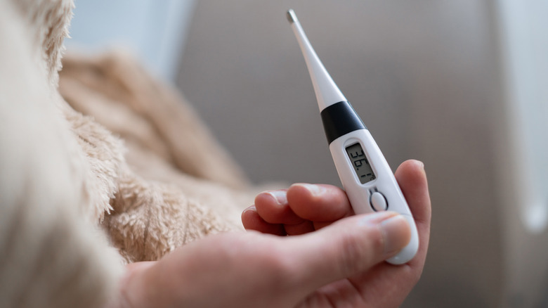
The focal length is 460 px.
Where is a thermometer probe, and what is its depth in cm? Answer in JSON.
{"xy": [355, 149], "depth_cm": 20.8}
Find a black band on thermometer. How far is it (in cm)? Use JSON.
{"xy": [340, 120], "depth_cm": 20.9}
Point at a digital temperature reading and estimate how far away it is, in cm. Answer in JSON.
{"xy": [360, 163], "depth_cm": 20.6}
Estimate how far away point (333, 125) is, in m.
0.211
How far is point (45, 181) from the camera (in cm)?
13.0
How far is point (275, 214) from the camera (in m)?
0.214
